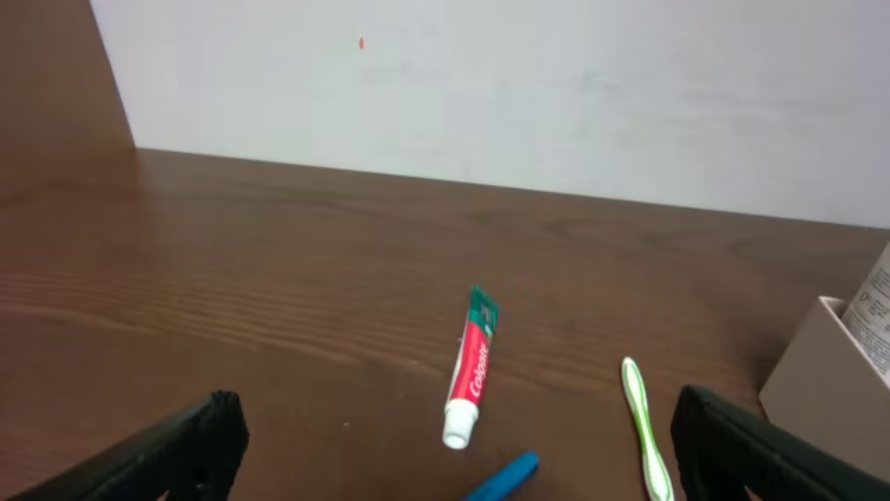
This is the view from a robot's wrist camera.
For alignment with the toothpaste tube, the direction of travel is right.
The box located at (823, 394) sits 10.6 in from the gripper's fingertips.
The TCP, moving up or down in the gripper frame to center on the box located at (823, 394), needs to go 4.4 in down.
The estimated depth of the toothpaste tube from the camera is 12.0 in.
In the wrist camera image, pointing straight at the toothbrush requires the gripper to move down.
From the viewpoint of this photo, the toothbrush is 11.7 in away.
